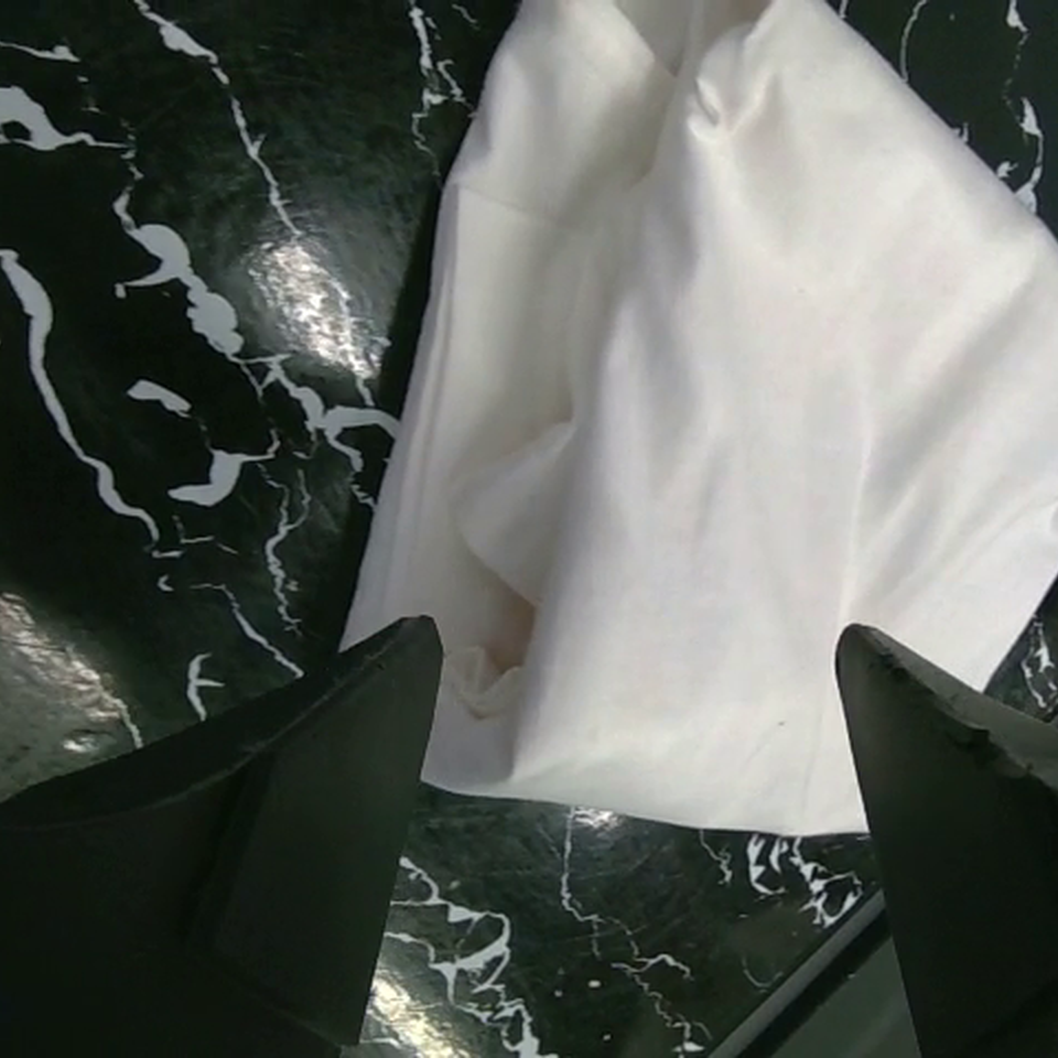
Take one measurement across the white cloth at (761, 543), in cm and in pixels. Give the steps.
Physical size ≈ 20.2 cm
Opposite edges: (699, 824), (871, 52)
Size in the image = √((871 - 699)² + (824 - 52)²) = 791 px
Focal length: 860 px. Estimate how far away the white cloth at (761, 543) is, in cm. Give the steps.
Depth = focal length · physical size / size in the image = 860 · 20.2 / 791 = 22.0 cm
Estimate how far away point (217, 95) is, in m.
0.168
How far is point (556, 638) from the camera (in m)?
0.181
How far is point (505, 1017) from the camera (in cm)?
28.7
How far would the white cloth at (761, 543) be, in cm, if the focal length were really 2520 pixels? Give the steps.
Depth = focal length · physical size / size in the image = 2520 · 20.2 / 791 = 64.4 cm
